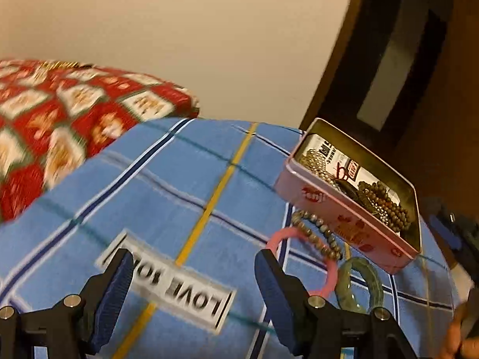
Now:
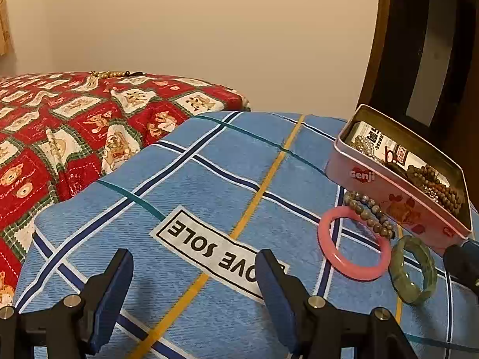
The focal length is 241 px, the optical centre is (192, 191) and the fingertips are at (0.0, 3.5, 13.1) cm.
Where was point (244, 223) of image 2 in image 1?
[190, 247]
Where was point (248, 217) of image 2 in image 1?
[194, 240]
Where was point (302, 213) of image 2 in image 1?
[249, 235]
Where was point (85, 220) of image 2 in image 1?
[30, 248]
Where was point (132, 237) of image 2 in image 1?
[77, 267]
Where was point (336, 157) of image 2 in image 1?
[287, 175]
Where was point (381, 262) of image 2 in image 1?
[327, 283]
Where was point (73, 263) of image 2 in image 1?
[21, 295]
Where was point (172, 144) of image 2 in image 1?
[116, 157]
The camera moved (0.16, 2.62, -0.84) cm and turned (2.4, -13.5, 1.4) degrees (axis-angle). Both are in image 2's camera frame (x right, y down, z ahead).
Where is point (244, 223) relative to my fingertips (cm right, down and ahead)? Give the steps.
Match in image 1: (190, 247)
Lens distortion: small
Corrected for the turn = (190, 247) rotated by (-2.4, 13.5, -1.4) degrees = (250, 259)
Shift in y = 259 - 223 = 36 px
Pixels from centre = 259 - 191 = 68 px
Depth = (focal length · move down - pixels from centre · move ahead) / shift = (241 · 2.62 - 68 · (-0.84)) / 36 = (631.42 - (-57.12)) / 36 = 688.54 / 36 = 19.1 cm
Right of the camera = (x - centre x) · depth / focal length = (244 - 192) · 19.1 / 241 = 4.1 cm
Down from the camera = (y - centre y) · depth / focal length = (223 - 191) · 19.1 / 241 = 2.5 cm
Offset = (right, down, depth) - fingertips = (4.1, 2.5, 19.1) - (0.0, 3.5, 13.1) = (4.1, -1.0, 6.0) cm
Between the fingers? no
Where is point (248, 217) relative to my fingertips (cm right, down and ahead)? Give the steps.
Match in image 1: (194, 240)
Lens distortion: small
Corrected for the turn = (194, 240) rotated by (-2.4, 13.5, -1.4) degrees = (254, 252)
Shift in y = 252 - 217 = 35 px
Pixels from centre = 252 - 191 = 61 px
Depth = (focal length · move down - pixels from centre · move ahead) / shift = (241 · 2.62 - 61 · (-0.84)) / 35 = (631.42 - (-51.24)) / 35 = 682.66 / 35 = 19.5 cm
Right of the camera = (x - centre x) · depth / focal length = (248 - 192) · 19.5 / 241 = 4.5 cm
Down from the camera = (y - centre y) · depth / focal length = (217 - 191) · 19.5 / 241 = 2.1 cm
Offset = (right, down, depth) - fingertips = (4.5, 2.1, 19.5) - (0.0, 3.5, 13.1) = (4.5, -1.4, 6.4) cm
Between the fingers? no
